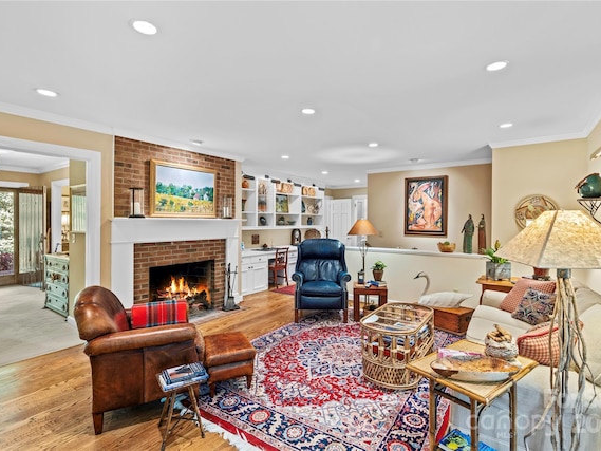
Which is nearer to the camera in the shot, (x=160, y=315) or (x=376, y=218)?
(x=160, y=315)

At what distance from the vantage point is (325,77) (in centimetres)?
235

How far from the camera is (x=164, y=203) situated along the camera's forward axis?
445 cm

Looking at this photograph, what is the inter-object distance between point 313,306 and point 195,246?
6.66 feet

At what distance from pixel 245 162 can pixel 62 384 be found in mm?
4234

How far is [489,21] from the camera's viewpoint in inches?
64.8

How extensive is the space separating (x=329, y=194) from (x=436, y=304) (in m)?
6.18

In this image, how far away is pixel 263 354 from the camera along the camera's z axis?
3.29 m

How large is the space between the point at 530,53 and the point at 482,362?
195 cm

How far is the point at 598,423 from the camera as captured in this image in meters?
1.46

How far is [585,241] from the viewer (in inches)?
49.1

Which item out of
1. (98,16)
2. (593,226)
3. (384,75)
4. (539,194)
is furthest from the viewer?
(539,194)

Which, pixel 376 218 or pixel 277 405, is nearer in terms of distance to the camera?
pixel 277 405

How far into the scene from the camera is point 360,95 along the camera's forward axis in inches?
106

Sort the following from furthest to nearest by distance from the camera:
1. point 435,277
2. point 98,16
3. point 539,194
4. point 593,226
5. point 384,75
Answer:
point 435,277 → point 539,194 → point 384,75 → point 98,16 → point 593,226

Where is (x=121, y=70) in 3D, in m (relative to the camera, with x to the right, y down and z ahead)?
(-1.30, -1.13, 2.35)

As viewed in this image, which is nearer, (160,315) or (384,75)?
(384,75)

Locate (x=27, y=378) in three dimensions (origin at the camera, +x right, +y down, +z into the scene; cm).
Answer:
(-244, 137, 293)

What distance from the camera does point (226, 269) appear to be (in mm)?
5243

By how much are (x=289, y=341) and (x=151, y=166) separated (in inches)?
115

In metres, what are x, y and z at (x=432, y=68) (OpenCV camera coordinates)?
(0.94, -1.11, 2.17)

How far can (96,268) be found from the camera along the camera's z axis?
3810 millimetres

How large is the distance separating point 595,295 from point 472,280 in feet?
6.28
